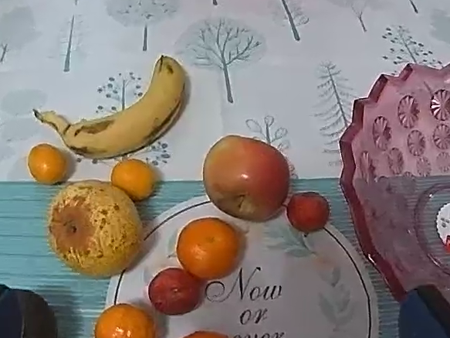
Horizontally in the camera view, the space between the red apple at (244, 169) and the banana at (115, 134) lies on which side of the banana at (115, 134), left or right?
right

From the camera's view, a person staring at the red apple at (244, 169) hears 'look at the banana at (115, 134)'. Which way do they turn, right or left?
left

